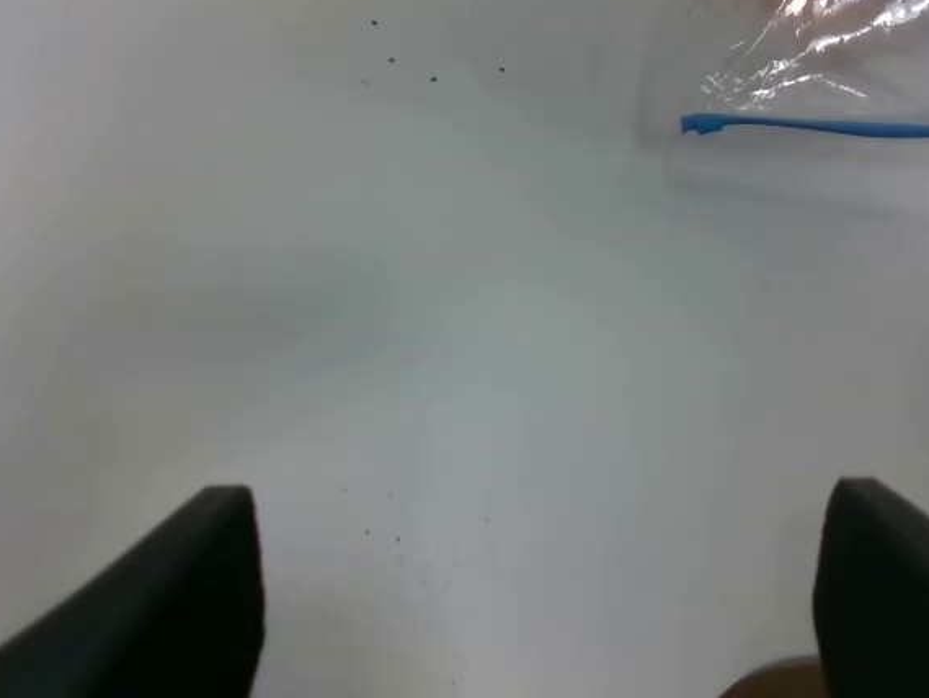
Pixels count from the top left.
Question: Q: how far are the fingertips from the blue strip at (706, 125)? [centimeters] A rough figure will do.
Answer: 40

